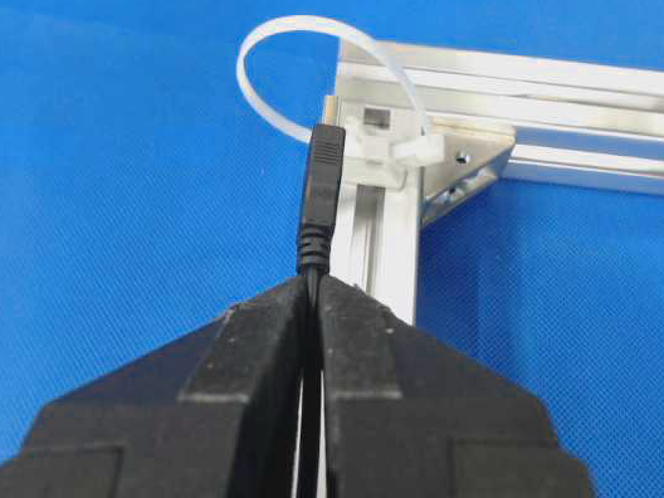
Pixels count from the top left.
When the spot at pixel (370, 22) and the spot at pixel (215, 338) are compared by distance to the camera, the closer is the spot at pixel (215, 338).
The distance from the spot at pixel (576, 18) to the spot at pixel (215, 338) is 26.3 cm.
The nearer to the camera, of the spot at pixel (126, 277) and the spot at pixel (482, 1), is the spot at pixel (126, 277).
